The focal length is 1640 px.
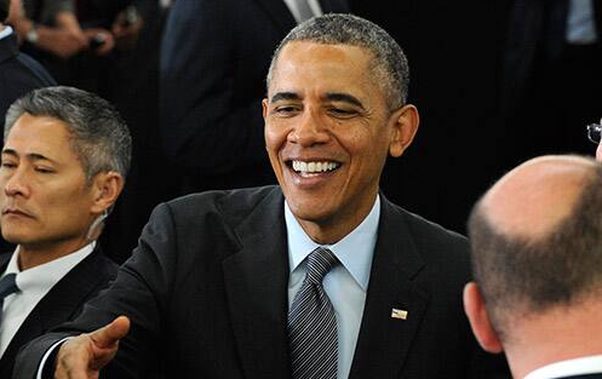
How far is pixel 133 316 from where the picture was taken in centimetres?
319

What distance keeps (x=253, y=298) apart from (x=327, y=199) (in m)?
0.24

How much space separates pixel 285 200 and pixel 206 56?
2509mm

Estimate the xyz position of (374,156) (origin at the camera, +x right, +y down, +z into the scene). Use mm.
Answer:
(149, -66, 3346)

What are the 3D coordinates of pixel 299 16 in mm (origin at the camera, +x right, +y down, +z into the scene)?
(-5, -653, 6204)

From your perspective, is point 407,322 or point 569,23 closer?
point 407,322

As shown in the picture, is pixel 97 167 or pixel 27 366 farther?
pixel 97 167

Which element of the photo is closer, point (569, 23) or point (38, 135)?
point (38, 135)

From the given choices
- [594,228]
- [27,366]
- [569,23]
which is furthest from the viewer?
[569,23]

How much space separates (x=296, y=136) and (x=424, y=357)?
516mm

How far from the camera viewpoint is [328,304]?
3.23 meters

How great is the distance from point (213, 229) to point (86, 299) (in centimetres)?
75

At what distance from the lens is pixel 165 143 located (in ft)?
19.5

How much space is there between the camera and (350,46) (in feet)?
11.0

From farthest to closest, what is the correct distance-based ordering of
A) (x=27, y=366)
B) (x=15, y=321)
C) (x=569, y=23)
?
(x=569, y=23), (x=15, y=321), (x=27, y=366)

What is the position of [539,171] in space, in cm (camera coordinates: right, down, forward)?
(33, -2, 229)

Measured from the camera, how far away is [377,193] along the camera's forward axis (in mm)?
3421

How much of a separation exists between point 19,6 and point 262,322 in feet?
13.1

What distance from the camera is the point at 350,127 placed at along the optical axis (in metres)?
3.33

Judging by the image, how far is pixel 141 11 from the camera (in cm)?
828

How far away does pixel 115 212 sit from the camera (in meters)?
7.07

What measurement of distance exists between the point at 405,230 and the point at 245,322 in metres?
0.39

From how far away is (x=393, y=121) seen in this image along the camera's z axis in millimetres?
3435
